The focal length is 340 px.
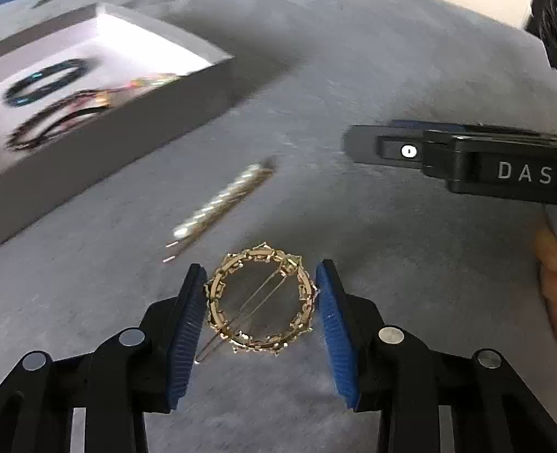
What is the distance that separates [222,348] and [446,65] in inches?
13.45

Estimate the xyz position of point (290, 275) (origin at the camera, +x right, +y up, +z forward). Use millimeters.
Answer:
(5, -19, 132)

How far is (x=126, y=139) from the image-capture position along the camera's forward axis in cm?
14.8

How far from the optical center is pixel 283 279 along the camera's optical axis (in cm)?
13.2

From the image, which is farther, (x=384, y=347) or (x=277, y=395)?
(x=277, y=395)

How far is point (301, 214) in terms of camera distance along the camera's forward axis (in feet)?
0.512

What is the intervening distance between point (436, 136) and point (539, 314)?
10.8 centimetres

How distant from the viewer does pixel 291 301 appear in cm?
12.7

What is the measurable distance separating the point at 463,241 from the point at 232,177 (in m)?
0.122

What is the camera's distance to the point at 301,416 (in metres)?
0.102

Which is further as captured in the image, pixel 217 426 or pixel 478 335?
pixel 478 335

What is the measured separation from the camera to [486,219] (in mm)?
167

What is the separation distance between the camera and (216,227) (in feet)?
0.480

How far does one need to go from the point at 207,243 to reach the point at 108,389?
87mm

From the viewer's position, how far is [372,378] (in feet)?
0.231

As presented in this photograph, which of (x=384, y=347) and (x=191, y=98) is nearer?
(x=384, y=347)

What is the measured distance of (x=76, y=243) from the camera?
0.427ft

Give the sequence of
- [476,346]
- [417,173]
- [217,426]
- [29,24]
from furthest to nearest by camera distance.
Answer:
[29,24], [417,173], [476,346], [217,426]

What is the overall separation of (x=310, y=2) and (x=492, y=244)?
37.1 cm

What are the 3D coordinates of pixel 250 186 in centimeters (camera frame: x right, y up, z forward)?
(-1.4, 1.9, 16.3)

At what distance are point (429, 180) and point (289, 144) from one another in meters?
0.084

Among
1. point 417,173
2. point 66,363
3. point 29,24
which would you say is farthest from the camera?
point 29,24

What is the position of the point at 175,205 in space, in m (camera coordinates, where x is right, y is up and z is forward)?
(-0.047, 0.009, 0.151)
